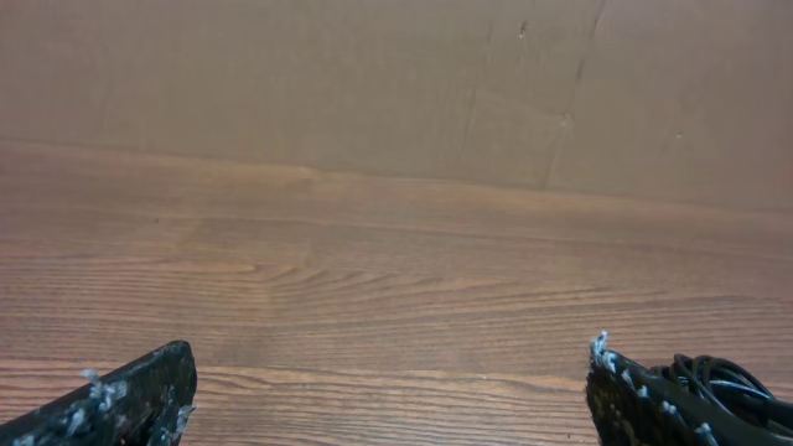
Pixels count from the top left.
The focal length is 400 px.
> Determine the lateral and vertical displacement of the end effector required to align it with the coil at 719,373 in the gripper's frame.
right 24.7 centimetres, then down 16.5 centimetres
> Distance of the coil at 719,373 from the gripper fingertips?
roughly 33.4 centimetres
